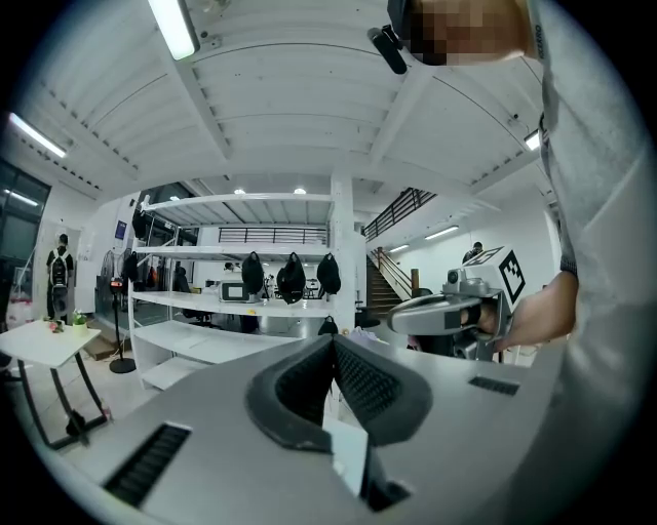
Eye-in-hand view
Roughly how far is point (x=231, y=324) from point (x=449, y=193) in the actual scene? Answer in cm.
468.6 cm

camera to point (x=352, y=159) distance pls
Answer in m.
1.805 m

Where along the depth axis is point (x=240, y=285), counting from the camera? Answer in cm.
113.4 cm

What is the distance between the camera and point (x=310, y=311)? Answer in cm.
99.2 cm

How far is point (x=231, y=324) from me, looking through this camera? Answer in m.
2.700 m

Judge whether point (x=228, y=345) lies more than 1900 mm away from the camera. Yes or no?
No

